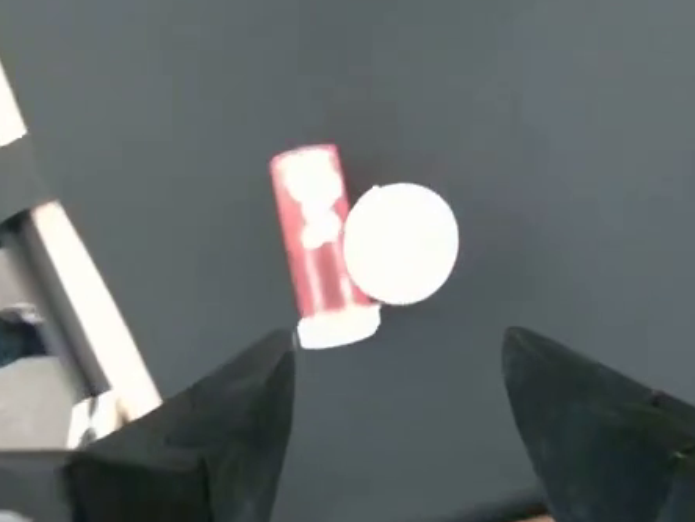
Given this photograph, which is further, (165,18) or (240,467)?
(165,18)

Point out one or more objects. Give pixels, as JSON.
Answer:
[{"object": "cap", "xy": [399, 242]}]

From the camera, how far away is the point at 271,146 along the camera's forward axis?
185 millimetres

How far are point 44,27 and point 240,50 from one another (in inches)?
3.07

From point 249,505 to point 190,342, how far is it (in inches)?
5.34

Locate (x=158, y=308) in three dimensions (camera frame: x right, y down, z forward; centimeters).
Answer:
(-7.5, 1.9, 20.1)

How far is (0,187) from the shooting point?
0.653 ft

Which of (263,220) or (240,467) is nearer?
(240,467)

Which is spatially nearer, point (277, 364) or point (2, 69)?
point (277, 364)

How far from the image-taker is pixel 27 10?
7.51 inches

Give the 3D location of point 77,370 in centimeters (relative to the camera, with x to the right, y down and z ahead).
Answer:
(-11.0, 4.5, 20.5)

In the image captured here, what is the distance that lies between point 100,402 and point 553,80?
207 mm

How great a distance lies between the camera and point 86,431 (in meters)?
0.19

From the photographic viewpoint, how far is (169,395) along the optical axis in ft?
0.67

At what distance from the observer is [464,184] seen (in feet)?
0.58

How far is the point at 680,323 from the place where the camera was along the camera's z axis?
0.569 feet

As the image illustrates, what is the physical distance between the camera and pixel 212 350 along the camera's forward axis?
0.20 metres

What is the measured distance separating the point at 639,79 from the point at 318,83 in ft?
0.35
